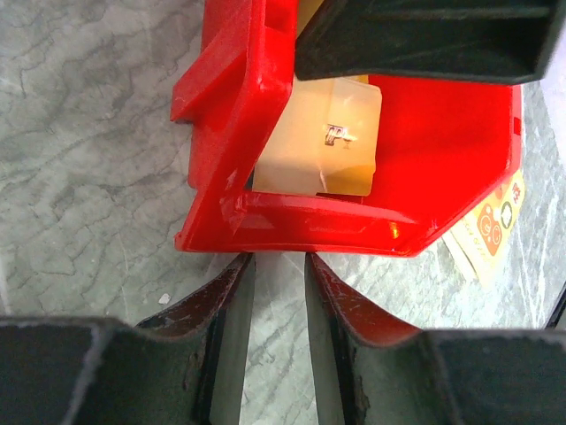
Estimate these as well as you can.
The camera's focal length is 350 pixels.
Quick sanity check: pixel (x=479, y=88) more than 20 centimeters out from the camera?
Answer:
Nope.
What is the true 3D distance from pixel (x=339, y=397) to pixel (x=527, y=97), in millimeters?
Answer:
361 millimeters.
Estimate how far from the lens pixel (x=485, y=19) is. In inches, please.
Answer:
3.8 inches.
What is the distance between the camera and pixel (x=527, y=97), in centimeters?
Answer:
31.6 centimeters.
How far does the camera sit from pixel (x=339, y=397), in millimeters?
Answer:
64 millimeters.
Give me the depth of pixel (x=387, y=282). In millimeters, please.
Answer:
209 millimeters.
